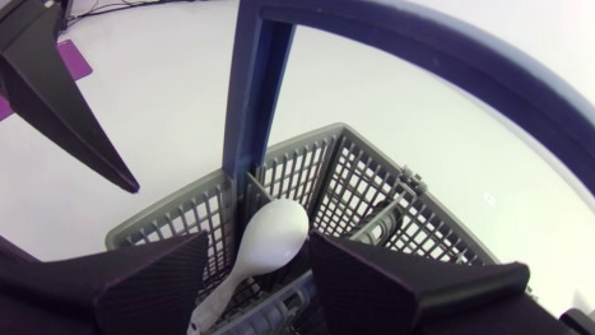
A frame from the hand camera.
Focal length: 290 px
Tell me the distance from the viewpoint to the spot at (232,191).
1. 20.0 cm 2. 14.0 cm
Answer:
2. 14.0 cm
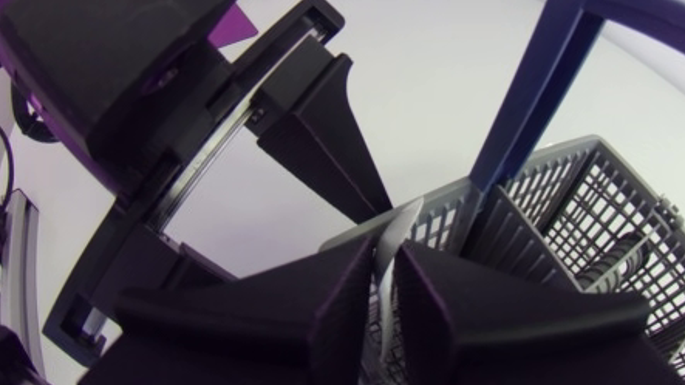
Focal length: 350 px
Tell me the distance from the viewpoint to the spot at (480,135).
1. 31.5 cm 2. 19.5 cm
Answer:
1. 31.5 cm
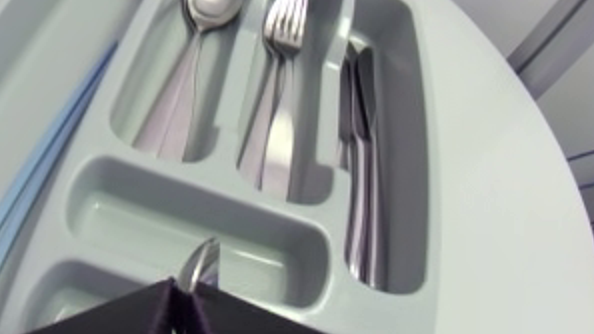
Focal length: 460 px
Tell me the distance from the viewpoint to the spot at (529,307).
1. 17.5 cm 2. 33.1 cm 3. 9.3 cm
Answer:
2. 33.1 cm
